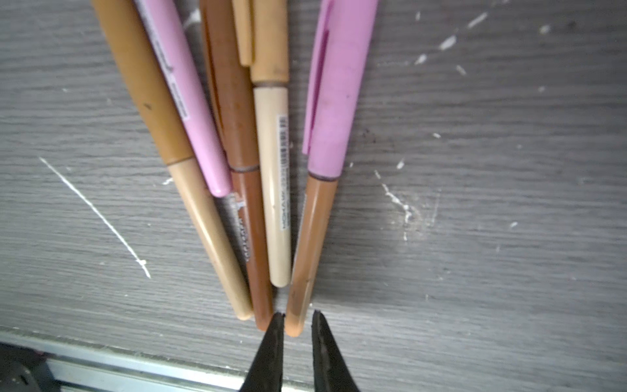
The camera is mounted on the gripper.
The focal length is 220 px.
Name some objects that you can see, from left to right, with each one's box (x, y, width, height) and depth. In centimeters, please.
tan and brown pen: [92, 0, 160, 320], 7.5 cm
pink pen: [135, 0, 97, 197], 7.4 cm
brown pen: [200, 0, 73, 331], 7.6 cm
tan and brown pen: [232, 0, 59, 287], 6.7 cm
pink pen: [285, 0, 93, 336], 6.7 cm

